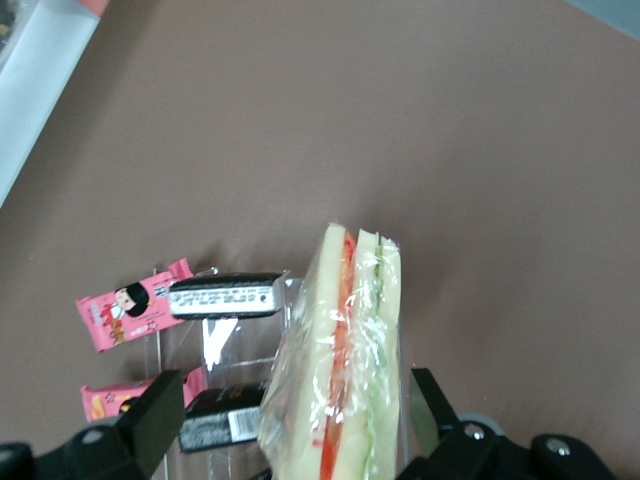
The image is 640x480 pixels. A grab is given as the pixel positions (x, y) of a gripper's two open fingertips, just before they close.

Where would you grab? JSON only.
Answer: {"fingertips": [[236, 257], [237, 326]]}

